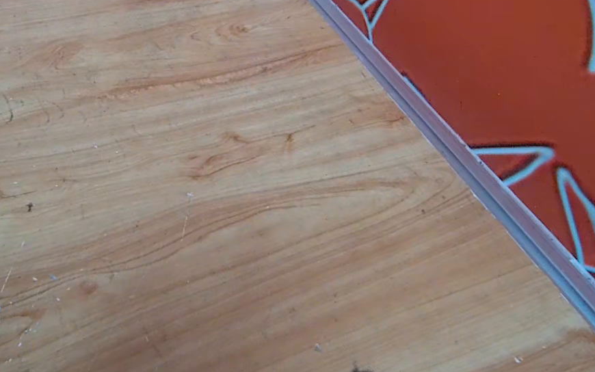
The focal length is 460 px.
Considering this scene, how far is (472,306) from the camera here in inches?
11.87

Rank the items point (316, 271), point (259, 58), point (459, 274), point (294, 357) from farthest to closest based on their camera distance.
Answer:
point (259, 58) → point (459, 274) → point (316, 271) → point (294, 357)

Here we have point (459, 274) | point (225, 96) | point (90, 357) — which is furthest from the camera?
point (225, 96)

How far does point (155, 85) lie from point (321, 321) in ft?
0.65

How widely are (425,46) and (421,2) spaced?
0.04 m

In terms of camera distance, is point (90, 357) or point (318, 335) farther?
point (318, 335)

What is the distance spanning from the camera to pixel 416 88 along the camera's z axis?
0.48m

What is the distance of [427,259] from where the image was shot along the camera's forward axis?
31.1 cm

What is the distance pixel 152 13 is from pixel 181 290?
0.25 m

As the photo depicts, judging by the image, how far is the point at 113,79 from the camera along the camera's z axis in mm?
330

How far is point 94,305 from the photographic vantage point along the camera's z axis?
235 millimetres

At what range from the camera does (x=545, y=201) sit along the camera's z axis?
1.359 feet

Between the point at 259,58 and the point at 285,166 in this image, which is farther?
the point at 259,58

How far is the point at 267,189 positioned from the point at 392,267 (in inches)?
3.38

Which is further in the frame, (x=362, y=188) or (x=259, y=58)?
(x=259, y=58)

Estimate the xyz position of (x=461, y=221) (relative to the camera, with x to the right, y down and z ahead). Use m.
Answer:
(0.101, 0.019, 0.336)

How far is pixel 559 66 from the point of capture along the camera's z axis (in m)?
0.37

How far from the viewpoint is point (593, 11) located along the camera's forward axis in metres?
0.34

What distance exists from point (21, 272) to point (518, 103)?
37.9 centimetres

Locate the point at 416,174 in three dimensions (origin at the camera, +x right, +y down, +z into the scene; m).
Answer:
(0.079, -0.010, 0.352)

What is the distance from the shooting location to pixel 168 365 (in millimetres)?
231

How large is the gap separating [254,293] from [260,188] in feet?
0.23

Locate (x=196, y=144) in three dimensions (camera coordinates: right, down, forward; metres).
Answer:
(-0.072, -0.027, 0.315)
